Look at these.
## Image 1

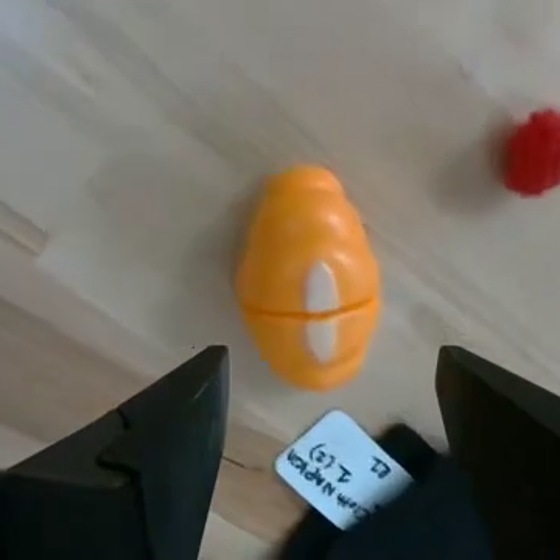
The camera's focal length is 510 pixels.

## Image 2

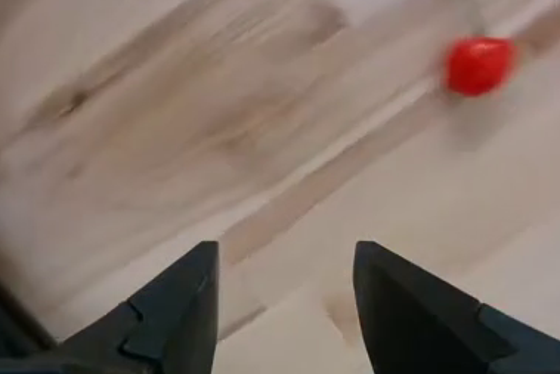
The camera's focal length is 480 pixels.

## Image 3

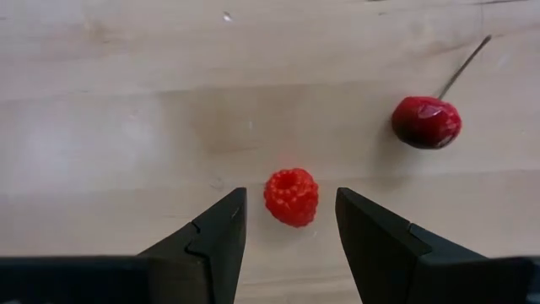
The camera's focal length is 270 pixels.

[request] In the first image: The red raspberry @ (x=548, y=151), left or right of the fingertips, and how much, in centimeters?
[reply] Probably 6.7 cm to the right.
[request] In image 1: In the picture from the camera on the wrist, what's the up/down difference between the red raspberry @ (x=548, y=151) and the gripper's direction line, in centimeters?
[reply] Approximately 4.1 cm up.
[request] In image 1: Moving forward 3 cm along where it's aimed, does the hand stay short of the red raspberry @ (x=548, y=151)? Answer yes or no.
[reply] yes
